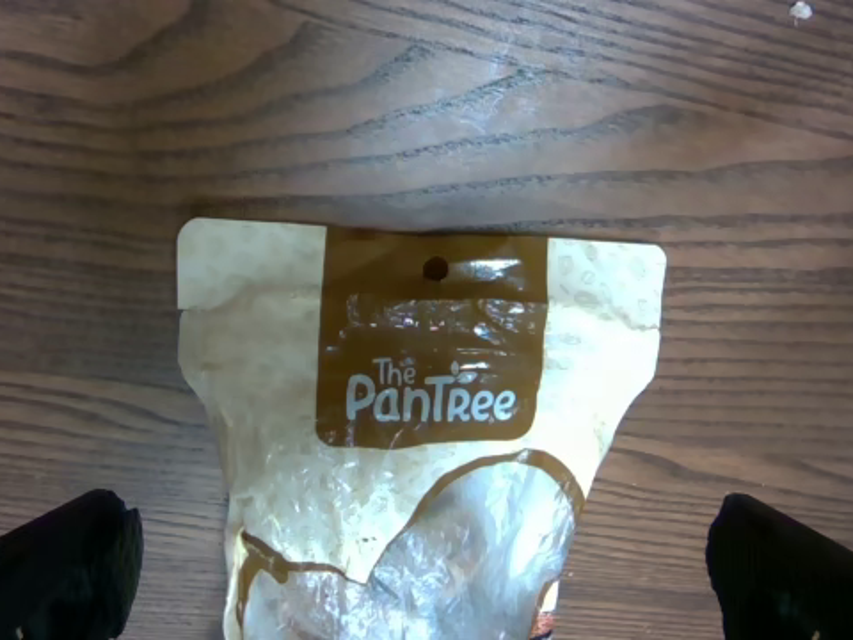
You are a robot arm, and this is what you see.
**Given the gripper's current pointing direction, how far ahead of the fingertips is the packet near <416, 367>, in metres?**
0.078

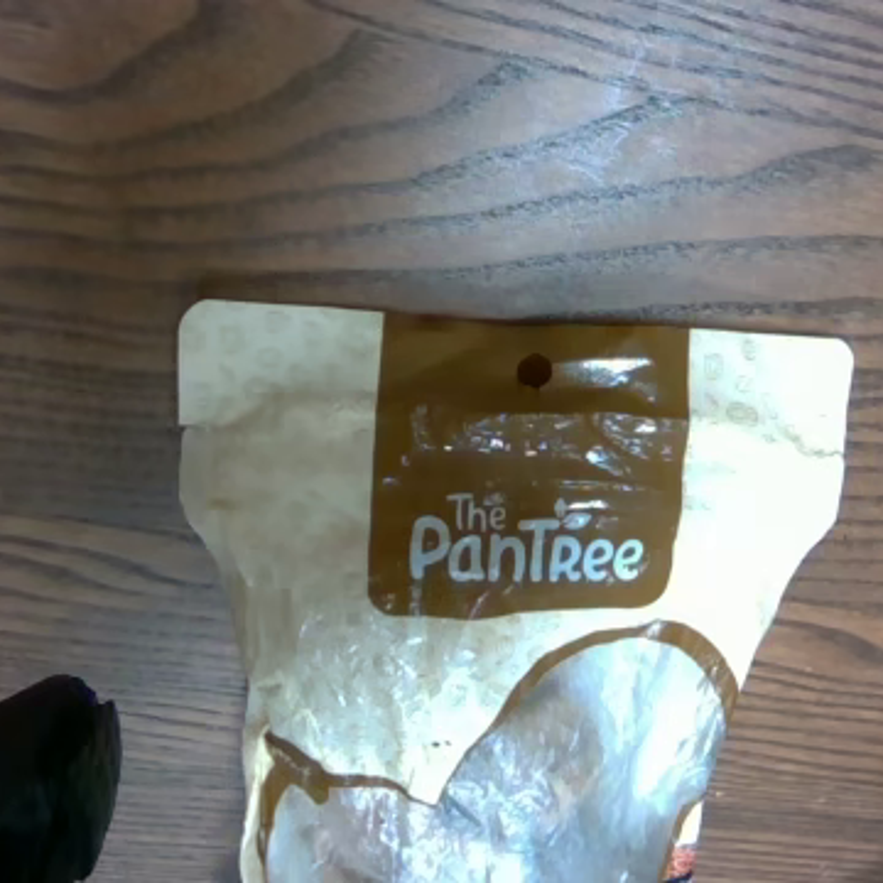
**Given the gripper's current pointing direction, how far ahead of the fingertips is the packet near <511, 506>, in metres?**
0.079

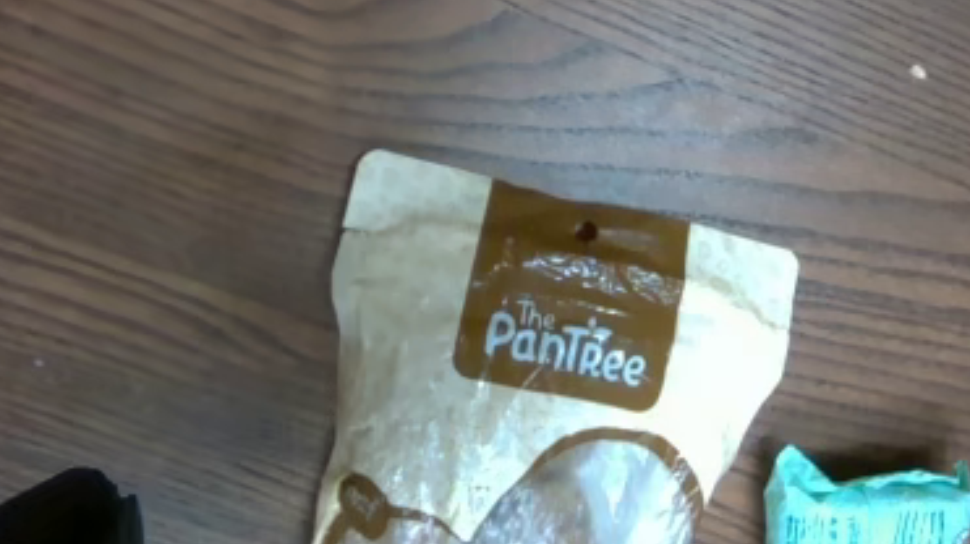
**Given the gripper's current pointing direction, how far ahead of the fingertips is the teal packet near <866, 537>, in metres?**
0.141

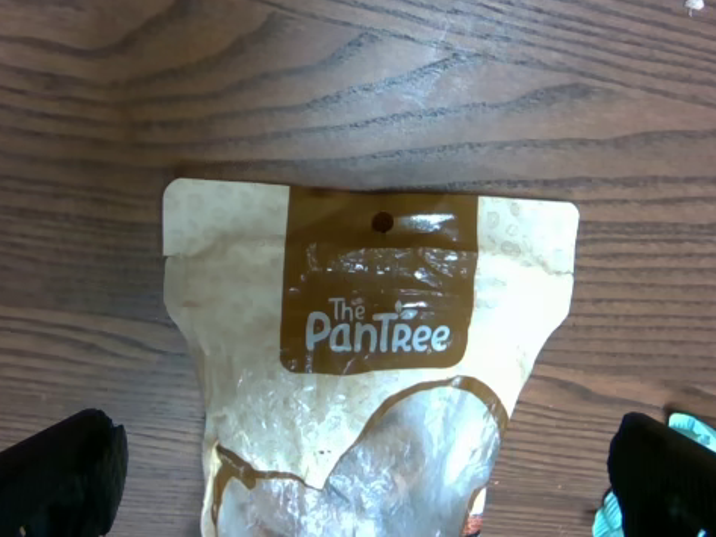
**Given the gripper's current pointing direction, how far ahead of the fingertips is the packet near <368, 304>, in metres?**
0.079

